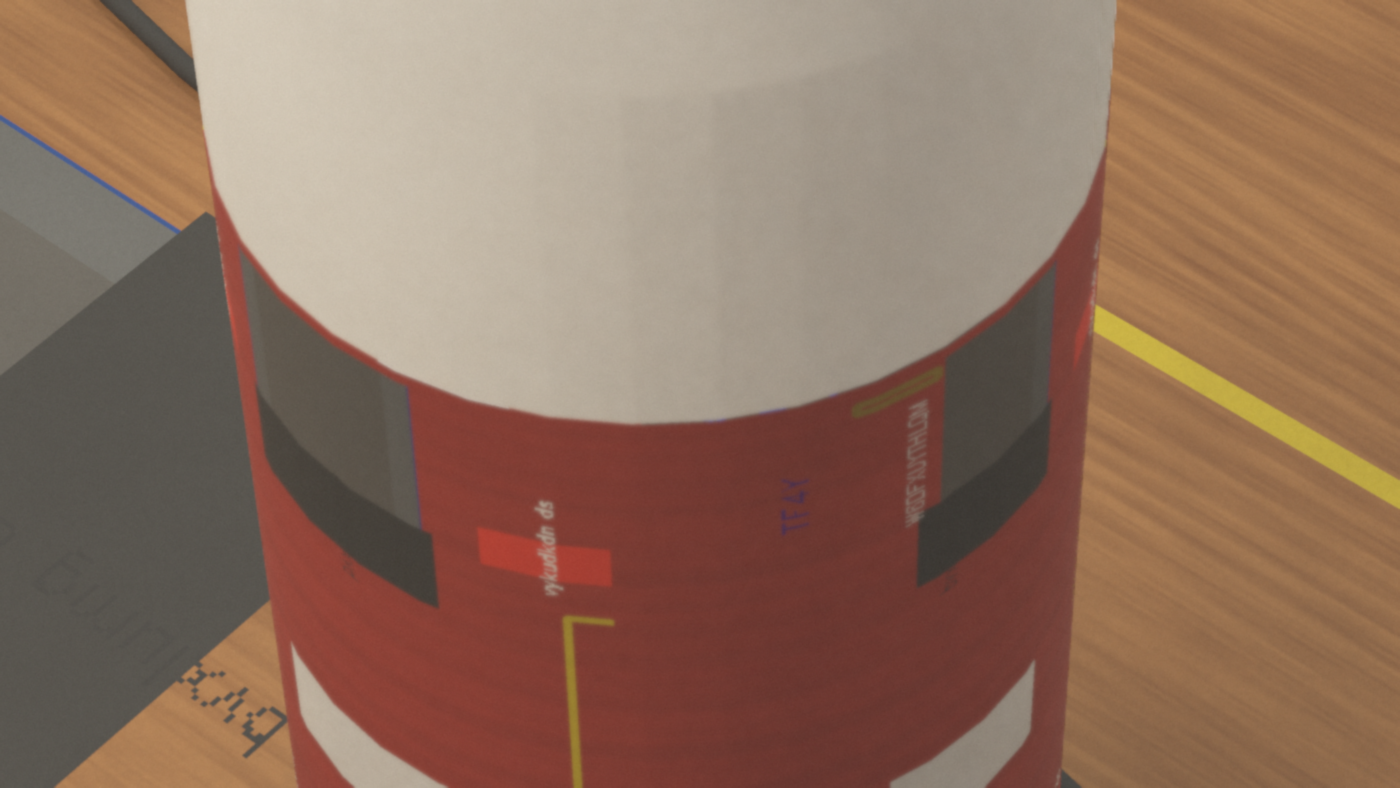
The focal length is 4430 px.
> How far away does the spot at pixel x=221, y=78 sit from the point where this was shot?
The depth is 346 millimeters.
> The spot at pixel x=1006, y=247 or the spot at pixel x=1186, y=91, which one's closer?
That would be the spot at pixel x=1006, y=247.
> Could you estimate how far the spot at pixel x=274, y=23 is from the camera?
Roughly 331 millimeters.
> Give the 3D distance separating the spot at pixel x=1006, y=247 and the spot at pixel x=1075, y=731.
My estimate is 173 millimeters.
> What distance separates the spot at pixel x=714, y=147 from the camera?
324 millimeters, roughly.
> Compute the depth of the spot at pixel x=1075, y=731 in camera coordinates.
Depth: 513 millimeters.
